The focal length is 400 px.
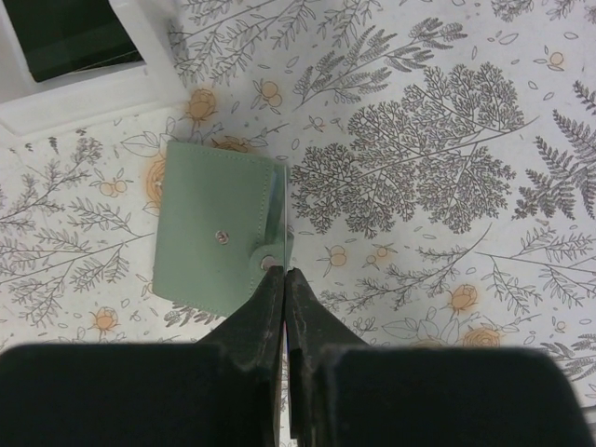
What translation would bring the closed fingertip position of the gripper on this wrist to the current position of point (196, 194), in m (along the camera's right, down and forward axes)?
(-0.057, -0.038, 0.095)

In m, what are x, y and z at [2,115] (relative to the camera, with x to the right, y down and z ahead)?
(-0.164, -0.060, 0.218)

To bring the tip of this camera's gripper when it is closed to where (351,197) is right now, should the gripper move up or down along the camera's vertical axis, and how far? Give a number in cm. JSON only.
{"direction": "up", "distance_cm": 3.7}

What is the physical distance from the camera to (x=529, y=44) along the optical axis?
0.245 m

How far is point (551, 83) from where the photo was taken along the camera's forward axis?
25.0cm

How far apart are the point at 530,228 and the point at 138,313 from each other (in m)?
0.282

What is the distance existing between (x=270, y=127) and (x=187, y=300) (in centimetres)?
12.5

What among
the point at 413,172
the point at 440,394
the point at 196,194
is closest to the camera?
the point at 440,394

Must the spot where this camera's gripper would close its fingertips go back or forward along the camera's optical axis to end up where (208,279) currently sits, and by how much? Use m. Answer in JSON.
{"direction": "forward", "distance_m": 0.105}

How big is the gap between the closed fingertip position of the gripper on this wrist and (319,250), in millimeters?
131

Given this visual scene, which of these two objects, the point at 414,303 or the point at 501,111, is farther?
the point at 414,303

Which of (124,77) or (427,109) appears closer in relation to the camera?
(124,77)

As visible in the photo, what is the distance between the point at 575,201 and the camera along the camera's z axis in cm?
26.7

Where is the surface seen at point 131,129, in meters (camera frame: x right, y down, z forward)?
(-0.109, -0.061, 0.262)

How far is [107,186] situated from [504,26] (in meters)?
0.271

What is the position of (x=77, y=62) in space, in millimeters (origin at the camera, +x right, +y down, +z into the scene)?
(-137, -100, 247)

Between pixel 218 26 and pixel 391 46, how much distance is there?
0.106 meters

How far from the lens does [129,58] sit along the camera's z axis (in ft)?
0.808

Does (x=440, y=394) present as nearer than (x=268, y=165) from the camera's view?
Yes

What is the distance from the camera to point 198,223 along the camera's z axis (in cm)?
24.8

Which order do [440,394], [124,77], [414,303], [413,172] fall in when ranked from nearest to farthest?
[440,394] < [124,77] < [413,172] < [414,303]

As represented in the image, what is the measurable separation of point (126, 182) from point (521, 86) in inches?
10.28

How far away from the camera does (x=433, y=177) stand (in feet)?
0.869

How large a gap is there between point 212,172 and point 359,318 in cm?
14.6

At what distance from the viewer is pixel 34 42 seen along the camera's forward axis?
0.245m

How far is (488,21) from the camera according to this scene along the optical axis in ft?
0.795

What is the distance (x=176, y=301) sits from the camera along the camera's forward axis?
26.6 cm
